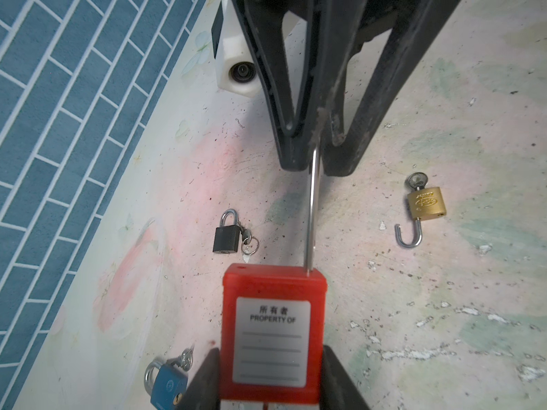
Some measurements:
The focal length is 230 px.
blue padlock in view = True
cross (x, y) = Not in this picture
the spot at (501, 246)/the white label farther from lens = The spot at (501, 246)
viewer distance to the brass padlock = 17.2 centimeters
